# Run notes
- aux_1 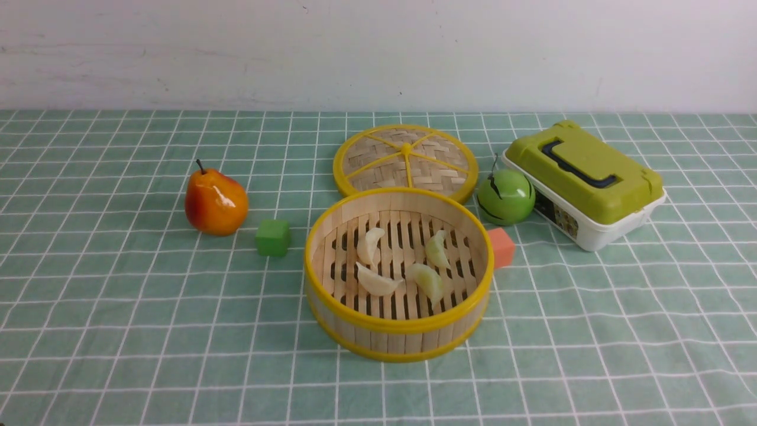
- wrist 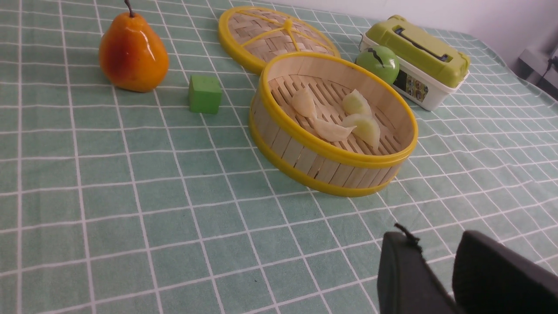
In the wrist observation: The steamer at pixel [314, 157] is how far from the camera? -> 17.7 inches.
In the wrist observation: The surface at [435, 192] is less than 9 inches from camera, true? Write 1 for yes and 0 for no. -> 0
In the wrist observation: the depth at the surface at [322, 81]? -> 23.6 inches.
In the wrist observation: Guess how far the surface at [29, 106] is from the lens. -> 16.6 inches.
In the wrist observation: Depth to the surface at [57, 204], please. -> 14.0 inches.
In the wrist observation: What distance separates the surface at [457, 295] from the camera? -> 4.4 inches.
